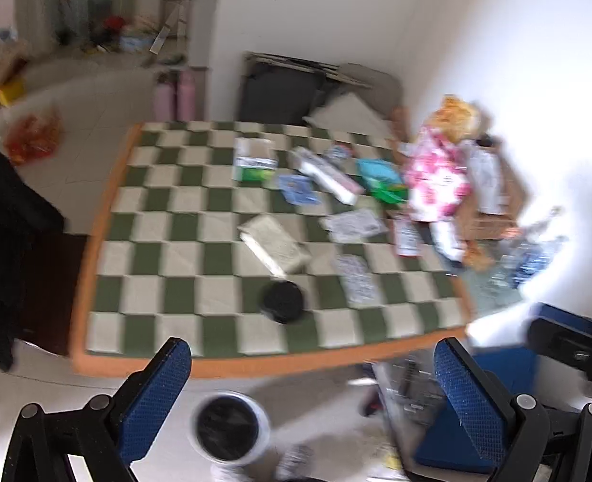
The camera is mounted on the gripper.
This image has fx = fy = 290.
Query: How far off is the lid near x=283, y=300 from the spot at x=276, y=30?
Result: ~132.3 cm.
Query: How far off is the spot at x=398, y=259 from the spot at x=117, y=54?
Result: ~378.7 cm.
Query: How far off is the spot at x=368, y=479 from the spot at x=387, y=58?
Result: ~205.2 cm.
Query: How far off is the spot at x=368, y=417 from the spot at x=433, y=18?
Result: ~190.0 cm.
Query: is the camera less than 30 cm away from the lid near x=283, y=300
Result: No.
